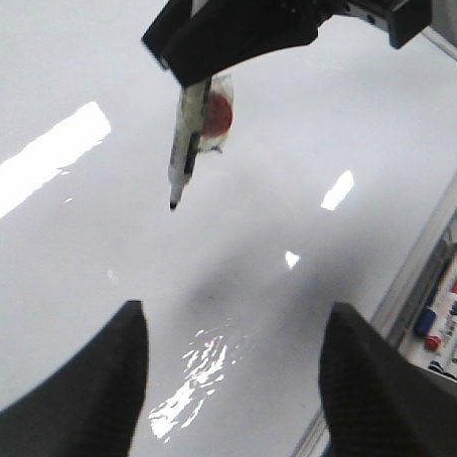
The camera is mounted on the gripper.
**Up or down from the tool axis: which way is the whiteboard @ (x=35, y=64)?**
Move the gripper up.

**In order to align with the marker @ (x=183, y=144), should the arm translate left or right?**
It's left for the marker @ (x=183, y=144).

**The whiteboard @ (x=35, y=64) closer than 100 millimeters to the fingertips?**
Nope

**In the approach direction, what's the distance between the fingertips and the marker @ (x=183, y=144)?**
The marker @ (x=183, y=144): 157 millimeters.

